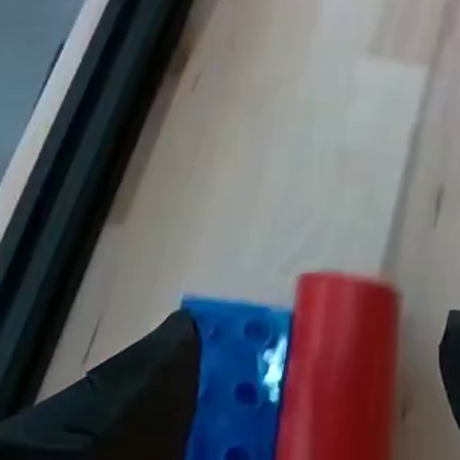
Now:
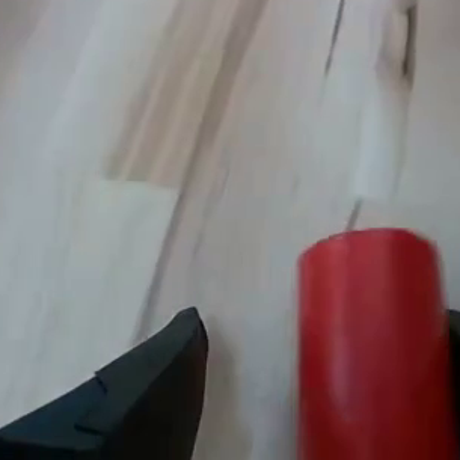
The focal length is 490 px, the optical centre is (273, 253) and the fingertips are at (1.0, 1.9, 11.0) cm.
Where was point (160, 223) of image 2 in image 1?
[414, 96]
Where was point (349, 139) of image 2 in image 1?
out of view
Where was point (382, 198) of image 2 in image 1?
out of view
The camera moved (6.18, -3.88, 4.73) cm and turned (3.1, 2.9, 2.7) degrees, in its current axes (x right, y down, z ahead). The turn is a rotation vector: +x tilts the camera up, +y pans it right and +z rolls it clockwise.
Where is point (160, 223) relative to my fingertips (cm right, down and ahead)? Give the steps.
Match in image 1: (414, 96)
Lens distortion: small
With the camera's turn undone = (414, 96) rotated by (-3.1, -2.9, -2.7) degrees = (379, 121)
Shift in x = 379 - 160 = 219 px
Pixels from centre = 379 - 273 = 106 px
Depth = (focal length * move right - pixels from centre * move ahead) / shift = (490 * 6.18 - 106 * 4.73) / 219 = (3028.2 - 501.38) / 219 = 2526.82 / 219 = 11.5 cm
Right of the camera = (x - centre x) * depth / focal length = (160 - 273) * 11.5 / 490 = -2.7 cm
Down from the camera = (y - centre y) * depth / focal length = (223 - 253) * 11.5 / 490 = -0.7 cm
From the fingertips = (right, down, depth) - fingertips = (-2.7, -0.7, 11.5) - (1.0, 1.9, 11.0) = (-3.7, -2.6, 0.5) cm
Is that point where the fingertips would close? no
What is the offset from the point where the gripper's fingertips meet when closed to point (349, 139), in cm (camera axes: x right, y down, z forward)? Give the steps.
Match in image 1: out of view, so can't triangulate
Depth ~ 11.5 cm
Right of the camera = (x - centre x) * depth / focal length = (349 - 273) * 11.5 / 490 = 1.8 cm
Down from the camera = (y - centre y) * depth / focal length = (139 - 253) * 11.5 / 490 = -2.7 cm
From the fingertips = (right, down, depth) - fingertips = (1.8, -2.7, 11.5) - (1.0, 1.9, 11.0) = (0.8, -4.6, 0.5) cm
Is that point where the fingertips would close? no
